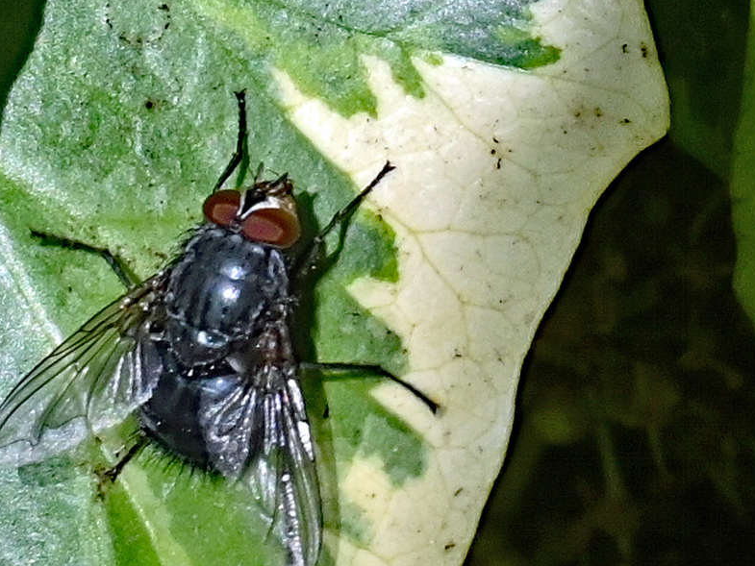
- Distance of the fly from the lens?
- about 5.3 cm
